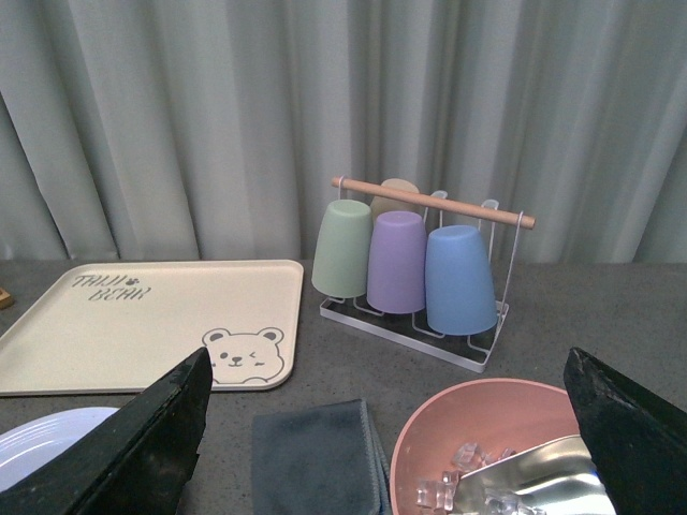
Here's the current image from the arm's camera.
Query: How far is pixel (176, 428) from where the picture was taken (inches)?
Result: 3.2 in or so.
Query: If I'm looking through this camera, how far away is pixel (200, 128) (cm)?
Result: Close to 63.3 cm.
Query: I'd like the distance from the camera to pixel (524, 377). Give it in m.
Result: 0.496 m from the camera.
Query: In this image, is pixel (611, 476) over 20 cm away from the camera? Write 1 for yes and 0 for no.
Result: 0
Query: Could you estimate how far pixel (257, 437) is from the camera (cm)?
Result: Approximately 42.2 cm.
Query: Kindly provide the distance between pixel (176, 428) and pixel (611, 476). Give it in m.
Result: That's roughly 0.087 m.
